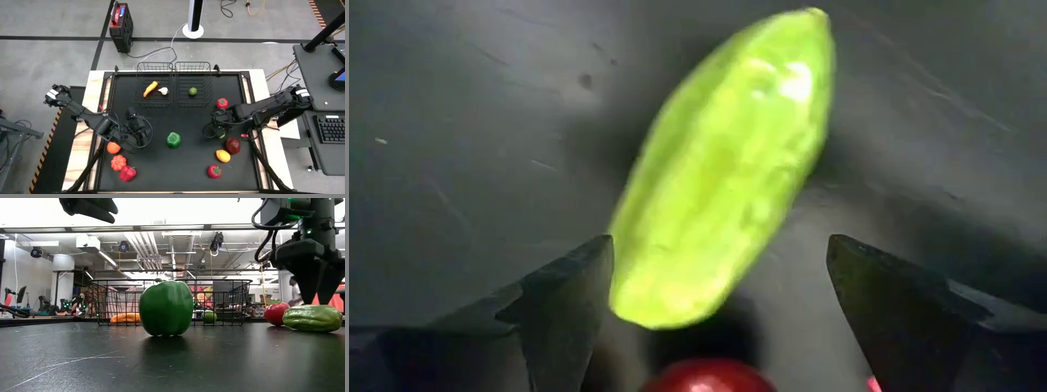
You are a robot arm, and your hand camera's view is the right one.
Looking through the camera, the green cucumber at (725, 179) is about 10 cm away.
